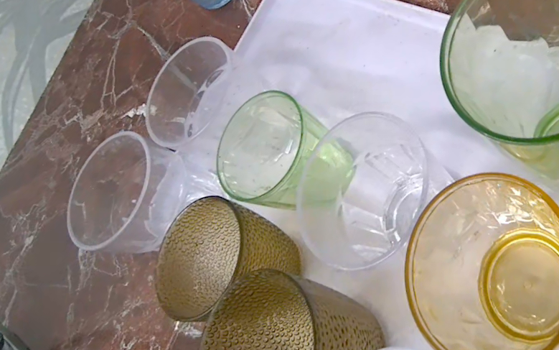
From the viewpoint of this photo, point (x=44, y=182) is 671 mm away.
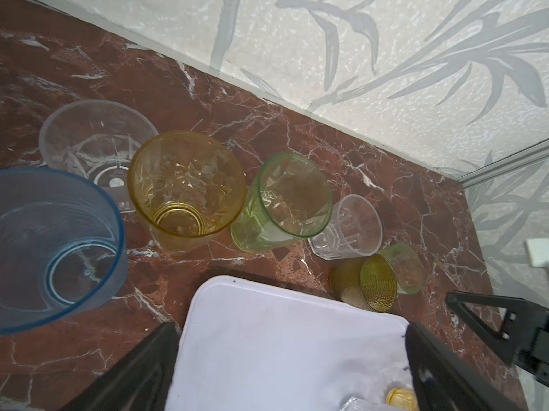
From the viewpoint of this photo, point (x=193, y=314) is 273 mm away.
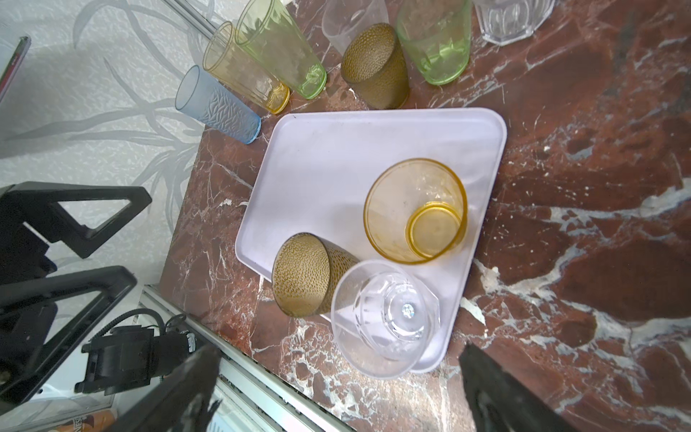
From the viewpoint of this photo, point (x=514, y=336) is 216 mm away.
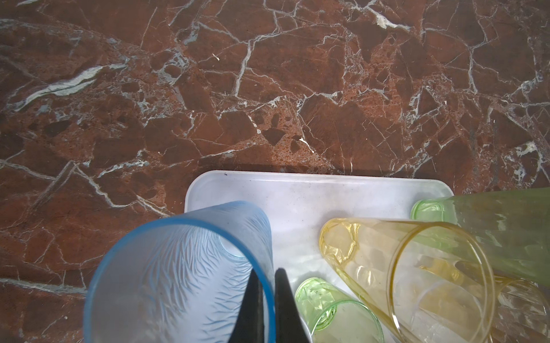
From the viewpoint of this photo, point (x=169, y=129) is 243 mm away.
